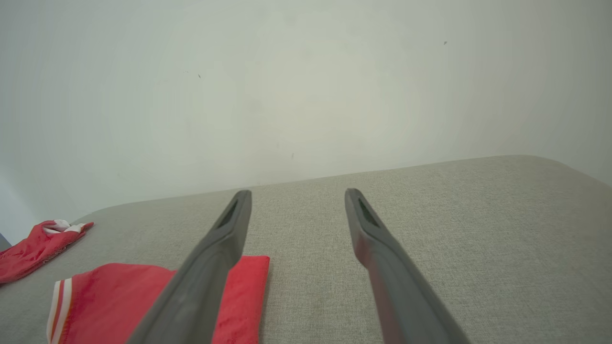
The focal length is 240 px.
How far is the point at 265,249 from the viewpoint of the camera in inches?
11.46

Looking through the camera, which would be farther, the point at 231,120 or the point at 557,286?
the point at 231,120

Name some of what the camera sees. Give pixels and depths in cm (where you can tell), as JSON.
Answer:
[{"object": "crumpled garment", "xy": [33, 248]}, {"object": "folded garment", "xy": [110, 296], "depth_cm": 23.1}]

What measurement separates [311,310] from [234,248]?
15.7 cm

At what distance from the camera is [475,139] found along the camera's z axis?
0.559 m

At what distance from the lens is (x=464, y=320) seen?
0.587 feet

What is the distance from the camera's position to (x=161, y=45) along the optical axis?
22.07 inches

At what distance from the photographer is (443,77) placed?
51.3cm

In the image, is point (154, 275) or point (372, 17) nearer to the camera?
point (154, 275)

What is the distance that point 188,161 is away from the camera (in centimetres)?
69.0

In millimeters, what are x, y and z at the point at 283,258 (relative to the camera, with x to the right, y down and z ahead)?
(-26, 80, 272)

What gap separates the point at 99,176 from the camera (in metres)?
0.757

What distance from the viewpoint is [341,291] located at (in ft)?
0.729

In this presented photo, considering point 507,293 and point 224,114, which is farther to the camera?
point 224,114

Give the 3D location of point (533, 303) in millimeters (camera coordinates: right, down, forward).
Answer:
(181, 91, 178)

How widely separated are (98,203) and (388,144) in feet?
3.222

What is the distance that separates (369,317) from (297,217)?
6.85 inches

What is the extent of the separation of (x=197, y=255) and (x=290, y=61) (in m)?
0.565
